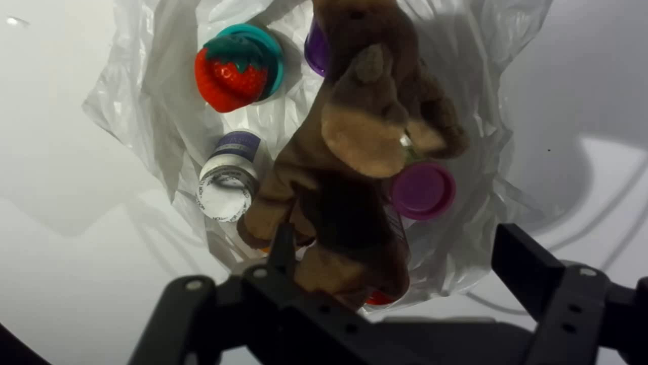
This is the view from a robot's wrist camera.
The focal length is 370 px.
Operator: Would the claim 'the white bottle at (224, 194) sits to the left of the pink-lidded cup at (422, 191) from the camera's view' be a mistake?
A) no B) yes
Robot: A)
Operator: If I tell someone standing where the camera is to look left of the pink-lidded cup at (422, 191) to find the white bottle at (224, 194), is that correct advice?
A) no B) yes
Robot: B)
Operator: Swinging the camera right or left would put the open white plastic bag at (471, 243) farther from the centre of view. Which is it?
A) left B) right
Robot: A)
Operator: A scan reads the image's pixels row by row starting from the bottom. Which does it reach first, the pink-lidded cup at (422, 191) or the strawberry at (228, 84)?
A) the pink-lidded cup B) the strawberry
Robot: A)
